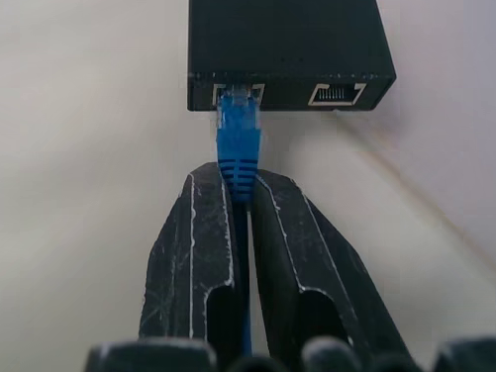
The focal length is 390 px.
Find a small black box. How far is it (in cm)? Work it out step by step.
Location: (287, 29)
Edge pixels: (189, 35), (384, 35)
Apparent span = 384 - 189 = 195 px
True span ≈ 5.3 cm
Depth = focal length * true span / apparent span = 390 * 5.3 / 195 = 10.6 cm
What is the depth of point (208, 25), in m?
0.105
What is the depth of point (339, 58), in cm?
10.2
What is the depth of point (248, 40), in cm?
10.4
